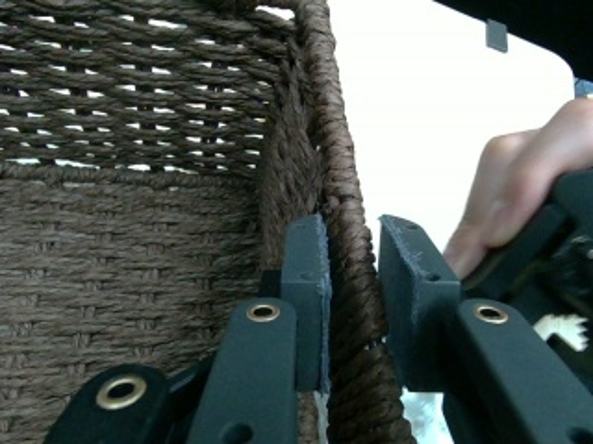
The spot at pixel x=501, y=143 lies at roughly 13.1 cm from the camera.
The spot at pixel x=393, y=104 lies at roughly 30.6 cm from the camera.
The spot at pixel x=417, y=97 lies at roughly 31.6 cm from the camera.
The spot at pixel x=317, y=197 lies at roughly 12.1 cm from the camera.
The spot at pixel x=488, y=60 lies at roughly 36.2 cm from the camera.
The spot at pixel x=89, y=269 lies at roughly 20.7 cm from the camera.
